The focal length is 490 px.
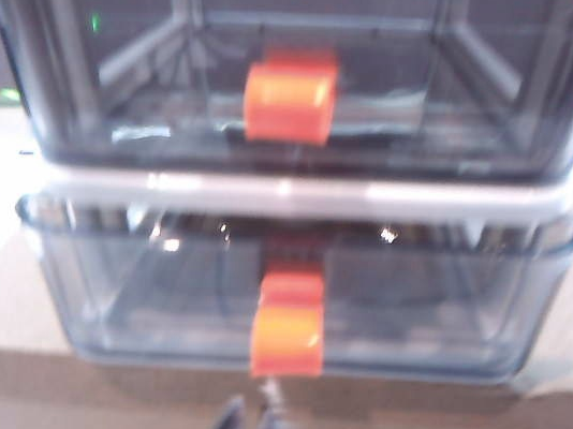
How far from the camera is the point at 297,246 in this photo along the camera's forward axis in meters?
0.148

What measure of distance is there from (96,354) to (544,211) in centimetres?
12.8

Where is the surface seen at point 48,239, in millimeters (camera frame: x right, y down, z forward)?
(-63, 7, 131)

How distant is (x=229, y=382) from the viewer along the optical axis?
0.145 metres

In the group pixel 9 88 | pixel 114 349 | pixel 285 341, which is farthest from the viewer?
pixel 9 88

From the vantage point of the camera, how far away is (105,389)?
149 mm

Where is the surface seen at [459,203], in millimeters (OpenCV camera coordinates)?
(44, -3, 124)

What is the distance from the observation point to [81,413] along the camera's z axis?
0.504 feet

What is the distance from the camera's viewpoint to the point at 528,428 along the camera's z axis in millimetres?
149

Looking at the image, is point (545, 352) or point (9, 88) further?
point (9, 88)

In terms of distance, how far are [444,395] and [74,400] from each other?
0.373 feet

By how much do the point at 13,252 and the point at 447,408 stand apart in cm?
16.6

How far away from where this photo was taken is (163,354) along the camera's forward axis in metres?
0.141

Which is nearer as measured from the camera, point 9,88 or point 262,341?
point 262,341

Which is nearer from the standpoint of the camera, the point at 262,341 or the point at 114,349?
the point at 262,341

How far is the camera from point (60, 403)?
6.00 inches

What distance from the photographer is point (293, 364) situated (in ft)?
0.379

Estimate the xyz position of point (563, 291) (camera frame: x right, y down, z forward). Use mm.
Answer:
(100, 28, 174)

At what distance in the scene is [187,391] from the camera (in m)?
0.148

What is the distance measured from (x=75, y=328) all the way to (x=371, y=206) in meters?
0.090

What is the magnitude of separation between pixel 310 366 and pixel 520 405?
7.5 centimetres

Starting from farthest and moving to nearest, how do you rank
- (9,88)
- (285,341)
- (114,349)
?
(9,88), (114,349), (285,341)

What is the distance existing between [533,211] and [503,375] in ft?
0.175
